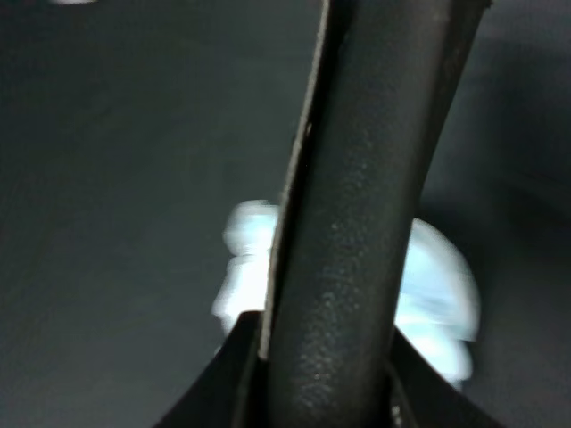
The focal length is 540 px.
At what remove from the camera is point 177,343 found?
1.253ft

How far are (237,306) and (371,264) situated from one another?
30.2 cm

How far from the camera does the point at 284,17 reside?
0.41 m

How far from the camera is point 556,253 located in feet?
1.17

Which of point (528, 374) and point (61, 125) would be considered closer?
point (528, 374)

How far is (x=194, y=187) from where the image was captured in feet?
1.31

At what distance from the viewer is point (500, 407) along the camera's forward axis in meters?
0.35

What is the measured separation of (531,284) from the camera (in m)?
0.35

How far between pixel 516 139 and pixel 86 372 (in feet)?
1.11

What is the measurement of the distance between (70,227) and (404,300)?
25.3cm

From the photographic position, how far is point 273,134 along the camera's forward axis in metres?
0.40

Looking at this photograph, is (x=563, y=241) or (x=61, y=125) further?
(x=61, y=125)

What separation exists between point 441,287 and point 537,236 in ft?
0.34

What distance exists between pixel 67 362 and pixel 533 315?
320 mm

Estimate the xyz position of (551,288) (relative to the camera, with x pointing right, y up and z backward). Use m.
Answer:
(0.172, -0.050, -0.353)

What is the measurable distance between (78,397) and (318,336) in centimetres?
35.9

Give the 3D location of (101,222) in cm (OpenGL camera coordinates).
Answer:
(-13.6, -0.9, -40.5)

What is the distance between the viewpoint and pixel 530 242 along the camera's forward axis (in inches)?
14.18

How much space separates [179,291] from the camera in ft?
1.27

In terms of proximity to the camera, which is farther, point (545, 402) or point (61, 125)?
point (61, 125)

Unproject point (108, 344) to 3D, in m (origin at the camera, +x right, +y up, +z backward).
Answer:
(-0.125, -0.095, -0.389)
